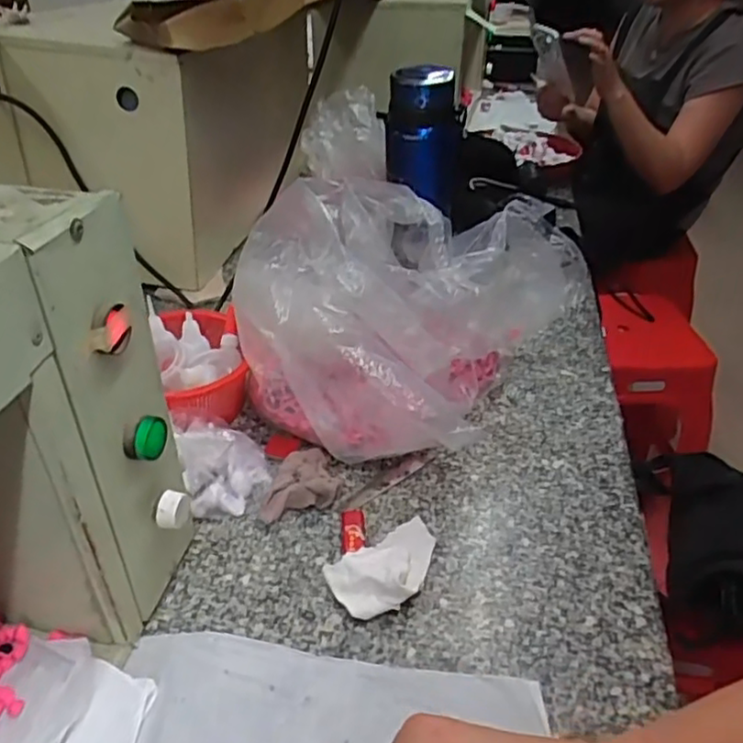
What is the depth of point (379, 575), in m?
0.481
